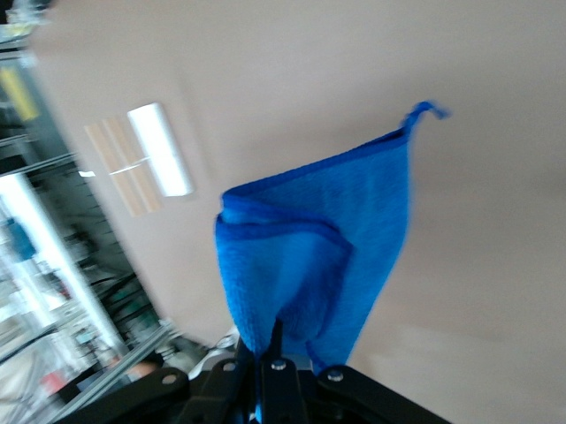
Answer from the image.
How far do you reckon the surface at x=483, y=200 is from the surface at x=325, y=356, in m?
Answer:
0.399 m
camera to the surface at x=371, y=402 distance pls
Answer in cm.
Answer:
9.6 cm
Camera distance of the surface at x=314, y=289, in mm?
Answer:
168 mm
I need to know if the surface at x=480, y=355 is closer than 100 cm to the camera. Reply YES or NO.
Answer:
YES
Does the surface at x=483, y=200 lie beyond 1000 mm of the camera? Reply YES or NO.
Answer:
NO
